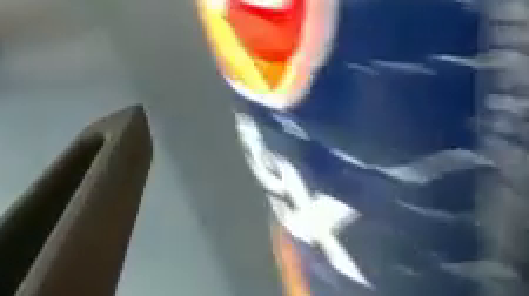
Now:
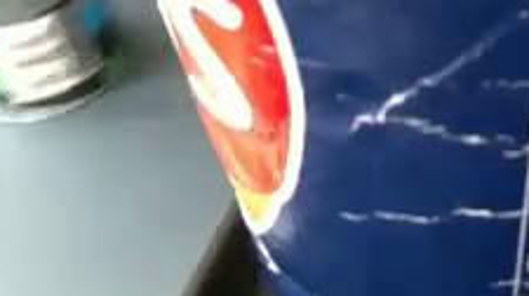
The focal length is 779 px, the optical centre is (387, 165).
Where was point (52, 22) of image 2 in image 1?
out of view
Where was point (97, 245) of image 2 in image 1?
out of view
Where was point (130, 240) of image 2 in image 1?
out of view
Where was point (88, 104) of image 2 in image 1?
out of view
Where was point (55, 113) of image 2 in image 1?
out of view
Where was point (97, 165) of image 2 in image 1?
out of view
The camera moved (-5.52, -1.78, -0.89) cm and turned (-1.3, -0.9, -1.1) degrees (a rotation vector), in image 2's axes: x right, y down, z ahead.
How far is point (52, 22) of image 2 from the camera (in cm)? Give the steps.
Match in image 1: out of view, so can't triangulate
Estimated depth ≈ 28.4 cm
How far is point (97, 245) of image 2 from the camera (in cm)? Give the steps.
Match in image 1: out of view, so can't triangulate
Estimated depth ≈ 26.1 cm
